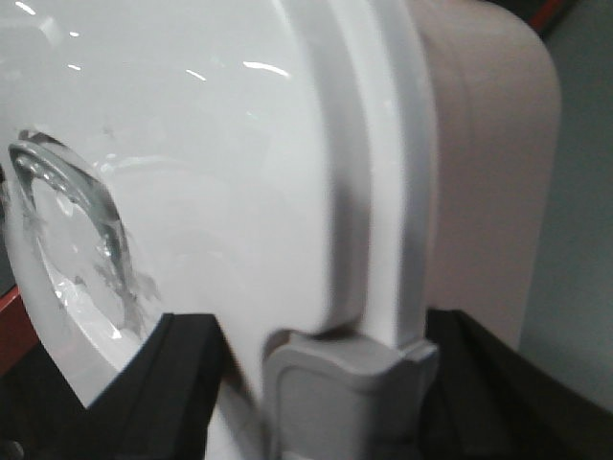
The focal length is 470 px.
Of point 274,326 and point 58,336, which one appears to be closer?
point 274,326

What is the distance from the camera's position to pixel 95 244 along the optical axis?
16.9 centimetres

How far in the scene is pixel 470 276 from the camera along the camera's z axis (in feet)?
0.445

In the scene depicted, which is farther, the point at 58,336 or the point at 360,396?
the point at 58,336

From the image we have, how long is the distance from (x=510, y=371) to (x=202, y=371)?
0.189 feet

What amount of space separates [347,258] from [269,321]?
0.078 feet

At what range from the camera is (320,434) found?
89 mm

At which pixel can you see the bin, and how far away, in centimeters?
[221, 163], 10.1 centimeters

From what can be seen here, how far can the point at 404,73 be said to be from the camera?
84 mm

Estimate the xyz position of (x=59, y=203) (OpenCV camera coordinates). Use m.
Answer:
(-0.091, -0.004, 0.177)

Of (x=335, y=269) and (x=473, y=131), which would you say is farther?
(x=473, y=131)

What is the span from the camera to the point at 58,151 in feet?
0.545

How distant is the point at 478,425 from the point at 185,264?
3.17 inches

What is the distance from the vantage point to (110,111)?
0.129 m

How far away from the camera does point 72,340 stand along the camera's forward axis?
28.0cm

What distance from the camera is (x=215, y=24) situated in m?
0.090

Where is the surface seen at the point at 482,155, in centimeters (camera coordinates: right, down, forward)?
(4.4, -1.5, 12.0)

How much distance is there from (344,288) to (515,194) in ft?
0.237
